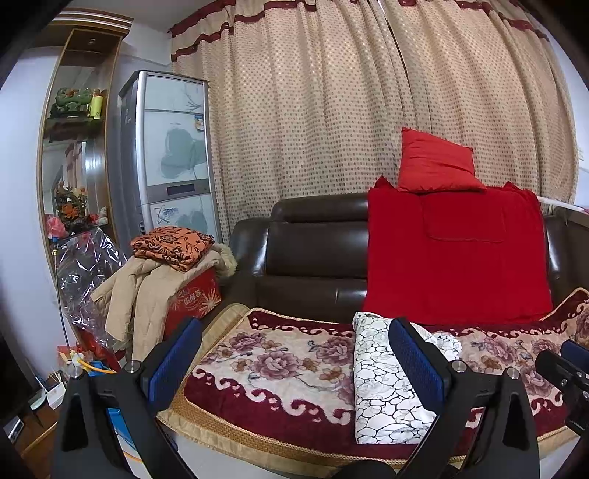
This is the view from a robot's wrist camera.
[request] Can you tell if the spot at (x=317, y=270) is more than 50cm away from the camera? Return a boolean.
[reply] true
[request] hey which is further back, the spot at (x=163, y=92) or the spot at (x=103, y=296)
[reply] the spot at (x=163, y=92)
[request] Which of the spot at (x=370, y=418) and the spot at (x=300, y=243) is at the greater distance from the camera?
[reply] the spot at (x=300, y=243)
[request] What depth does the camera see the spot at (x=323, y=344) at?
[reply] around 66.7cm
[request] What's the camera depth reading for the spot at (x=388, y=272)?
[reply] around 77.8cm
